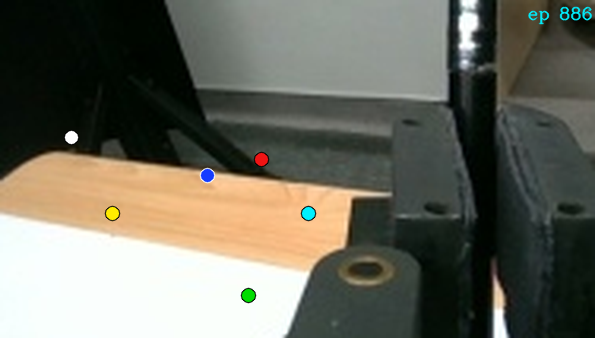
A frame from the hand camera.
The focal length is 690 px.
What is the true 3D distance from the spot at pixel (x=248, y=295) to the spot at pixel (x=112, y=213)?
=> 187 mm.
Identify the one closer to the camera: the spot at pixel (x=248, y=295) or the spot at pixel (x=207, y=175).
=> The spot at pixel (x=248, y=295).
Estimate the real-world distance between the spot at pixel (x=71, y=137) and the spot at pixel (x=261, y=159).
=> 423 mm.
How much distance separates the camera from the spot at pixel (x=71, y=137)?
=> 1559 mm.
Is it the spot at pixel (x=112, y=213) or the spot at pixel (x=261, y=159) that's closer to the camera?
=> The spot at pixel (x=112, y=213).
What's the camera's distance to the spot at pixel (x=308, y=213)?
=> 472 mm.
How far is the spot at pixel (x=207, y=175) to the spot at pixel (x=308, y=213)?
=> 110 mm.
